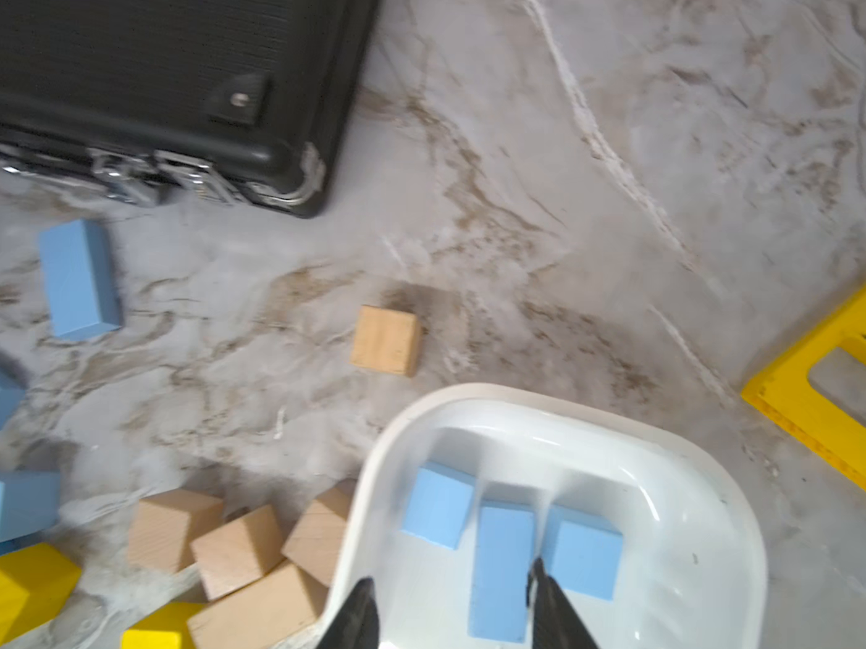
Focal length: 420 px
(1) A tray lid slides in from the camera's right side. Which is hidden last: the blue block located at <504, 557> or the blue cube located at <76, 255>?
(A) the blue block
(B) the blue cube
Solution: B
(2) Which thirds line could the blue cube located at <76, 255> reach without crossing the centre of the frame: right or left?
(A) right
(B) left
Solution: B
